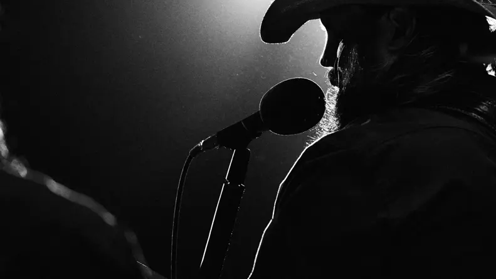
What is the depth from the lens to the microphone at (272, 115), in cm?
941.0
